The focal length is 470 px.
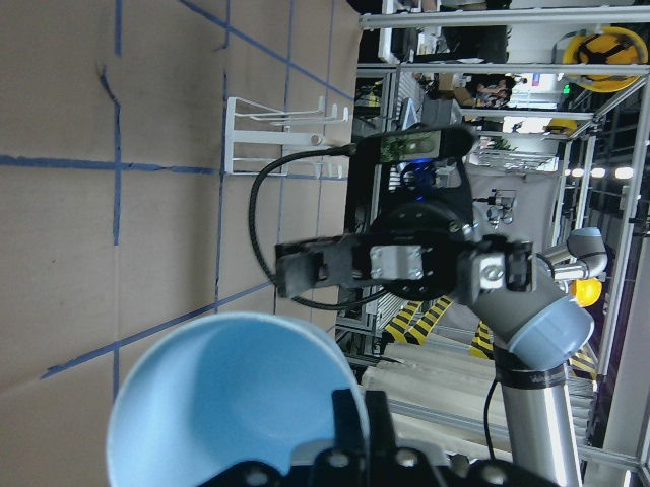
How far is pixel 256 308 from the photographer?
3.284ft

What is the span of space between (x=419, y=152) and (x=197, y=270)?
0.542 meters

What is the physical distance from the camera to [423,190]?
352mm

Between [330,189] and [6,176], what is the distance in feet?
3.068

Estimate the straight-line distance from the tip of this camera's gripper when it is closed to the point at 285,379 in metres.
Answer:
0.056

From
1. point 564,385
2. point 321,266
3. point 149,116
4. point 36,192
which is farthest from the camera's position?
point 149,116

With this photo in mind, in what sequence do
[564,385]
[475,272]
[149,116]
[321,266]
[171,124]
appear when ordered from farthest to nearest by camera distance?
[171,124] → [149,116] → [564,385] → [321,266] → [475,272]

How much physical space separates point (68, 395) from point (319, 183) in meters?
0.808

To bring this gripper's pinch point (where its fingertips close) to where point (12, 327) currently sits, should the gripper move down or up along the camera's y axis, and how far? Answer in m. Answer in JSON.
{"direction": "down", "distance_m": 0.029}

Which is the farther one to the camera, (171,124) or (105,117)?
(171,124)

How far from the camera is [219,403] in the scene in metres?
0.199

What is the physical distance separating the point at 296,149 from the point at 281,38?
0.233 meters

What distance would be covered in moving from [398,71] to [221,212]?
4.204 ft

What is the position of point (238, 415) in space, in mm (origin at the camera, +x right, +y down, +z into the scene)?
(-39, 74, 202)

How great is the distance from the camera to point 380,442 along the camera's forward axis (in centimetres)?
12.5

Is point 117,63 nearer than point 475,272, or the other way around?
point 475,272

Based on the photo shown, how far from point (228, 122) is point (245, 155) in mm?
83

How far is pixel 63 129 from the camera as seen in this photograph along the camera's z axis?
514 mm

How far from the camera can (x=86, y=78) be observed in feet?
1.745

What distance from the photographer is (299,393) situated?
20.4 centimetres

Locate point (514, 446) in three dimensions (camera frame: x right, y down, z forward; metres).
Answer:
(0.195, 0.215, 0.494)

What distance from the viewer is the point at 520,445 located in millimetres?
483

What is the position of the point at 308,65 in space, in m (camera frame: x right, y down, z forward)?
(-0.049, -0.412, 1.087)

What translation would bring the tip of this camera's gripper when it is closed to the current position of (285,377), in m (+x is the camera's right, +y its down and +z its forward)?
(-0.031, 0.001, 0.046)

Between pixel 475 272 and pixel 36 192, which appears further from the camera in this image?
pixel 36 192

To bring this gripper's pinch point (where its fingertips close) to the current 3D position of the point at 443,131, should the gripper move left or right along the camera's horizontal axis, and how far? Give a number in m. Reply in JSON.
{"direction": "right", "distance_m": 0.068}

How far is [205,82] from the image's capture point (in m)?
0.739
